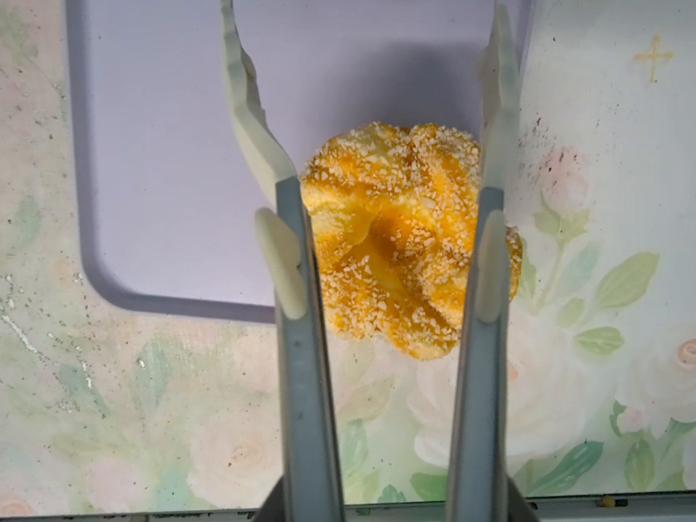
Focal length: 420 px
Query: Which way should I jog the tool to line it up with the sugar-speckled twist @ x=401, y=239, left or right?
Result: Right
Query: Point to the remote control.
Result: Remote control not visible
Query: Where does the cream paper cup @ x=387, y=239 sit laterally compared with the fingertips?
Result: Not in view
